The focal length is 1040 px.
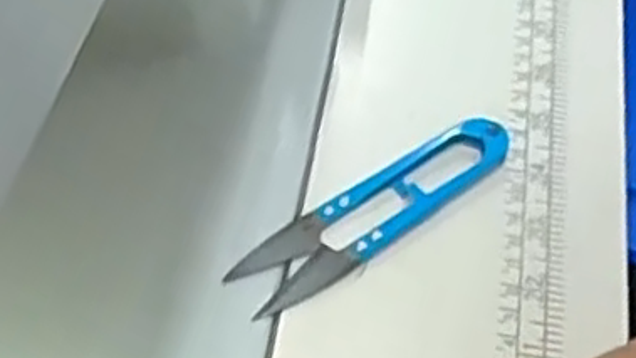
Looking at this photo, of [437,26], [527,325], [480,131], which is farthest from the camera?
[437,26]

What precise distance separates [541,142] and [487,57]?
1.097 ft

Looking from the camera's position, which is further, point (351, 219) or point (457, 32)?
point (457, 32)

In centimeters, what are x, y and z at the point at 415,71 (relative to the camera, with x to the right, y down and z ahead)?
(7.0, -7.7, 74.2)

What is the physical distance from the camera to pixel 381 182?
1.305ft

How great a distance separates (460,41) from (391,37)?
49 millimetres

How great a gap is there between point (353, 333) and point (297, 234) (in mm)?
46

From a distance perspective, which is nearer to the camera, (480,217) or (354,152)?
(480,217)

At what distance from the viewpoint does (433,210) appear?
0.387 m

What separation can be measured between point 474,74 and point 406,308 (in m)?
0.380

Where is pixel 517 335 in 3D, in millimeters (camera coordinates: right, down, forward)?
(69, 54, 364)

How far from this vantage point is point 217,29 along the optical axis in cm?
43.1

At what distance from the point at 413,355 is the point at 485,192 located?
0.067m

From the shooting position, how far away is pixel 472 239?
384 millimetres

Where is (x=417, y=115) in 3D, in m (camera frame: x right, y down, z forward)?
(0.073, -0.047, 0.762)

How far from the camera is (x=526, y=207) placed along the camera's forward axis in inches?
15.57

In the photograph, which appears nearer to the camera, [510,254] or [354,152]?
[510,254]

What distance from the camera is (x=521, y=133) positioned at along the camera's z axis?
1.357 ft

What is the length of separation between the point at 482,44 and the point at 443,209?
364mm

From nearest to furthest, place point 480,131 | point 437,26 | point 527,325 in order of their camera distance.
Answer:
point 527,325 < point 480,131 < point 437,26

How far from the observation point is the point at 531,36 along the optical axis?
44.6 cm

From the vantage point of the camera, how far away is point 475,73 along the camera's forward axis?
0.745 metres

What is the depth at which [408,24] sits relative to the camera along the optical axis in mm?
718
